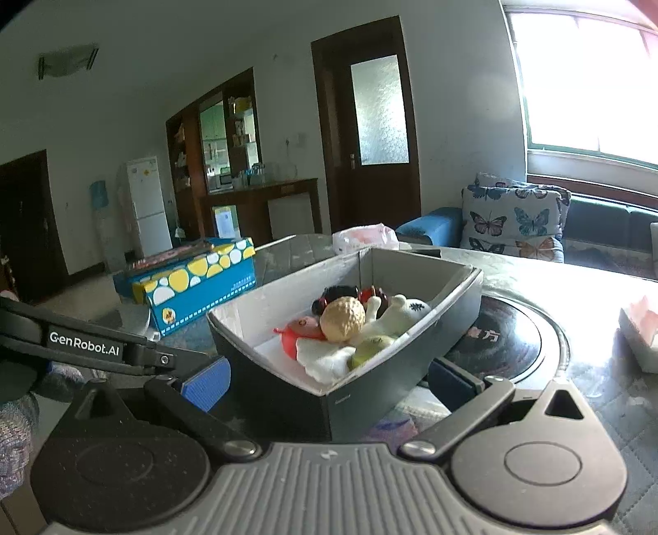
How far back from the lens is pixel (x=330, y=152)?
About 2.46 meters
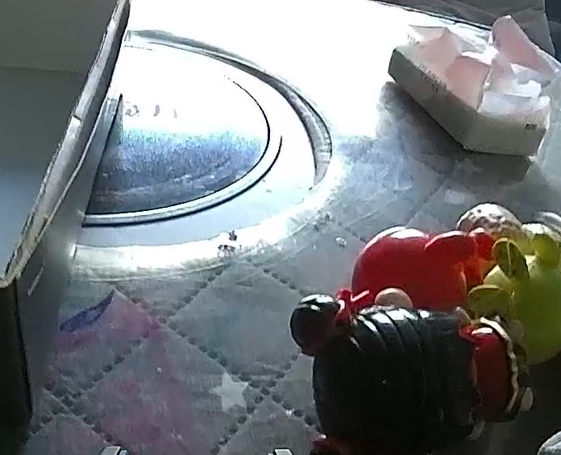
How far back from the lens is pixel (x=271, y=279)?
About 0.27 meters
